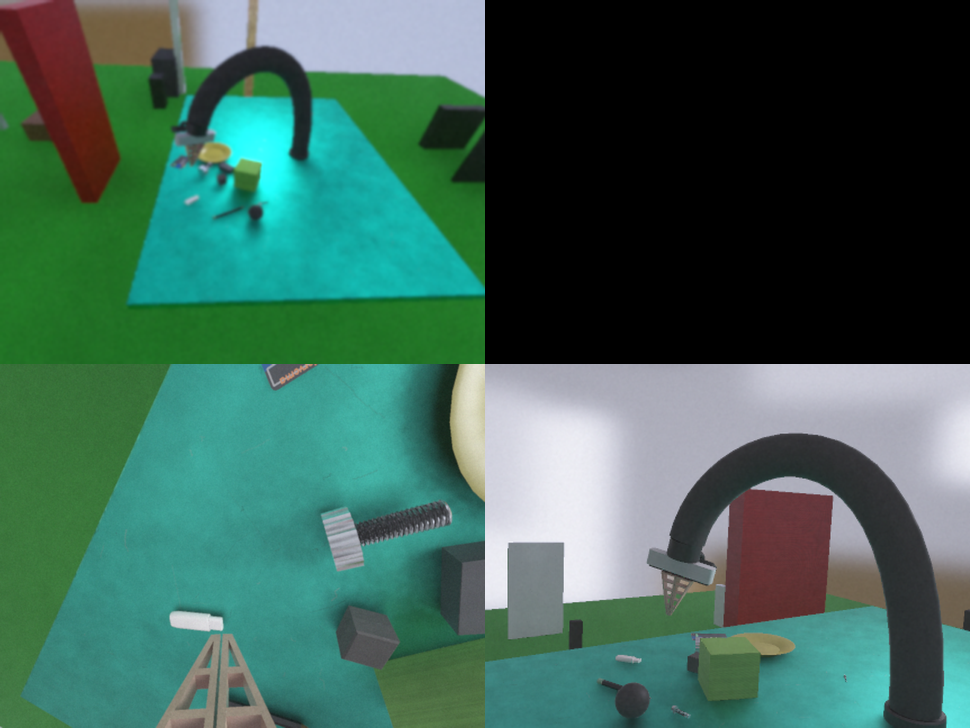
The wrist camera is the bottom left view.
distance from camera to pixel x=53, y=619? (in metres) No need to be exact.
approx. 1.83 metres
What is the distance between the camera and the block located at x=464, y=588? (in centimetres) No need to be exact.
approx. 15 centimetres
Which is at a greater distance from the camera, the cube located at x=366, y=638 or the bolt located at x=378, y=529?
the cube
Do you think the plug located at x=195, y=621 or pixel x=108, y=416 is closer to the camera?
the plug located at x=195, y=621
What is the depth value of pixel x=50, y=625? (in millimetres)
approx. 1863 millimetres
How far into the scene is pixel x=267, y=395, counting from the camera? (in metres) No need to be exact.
approx. 0.14 metres
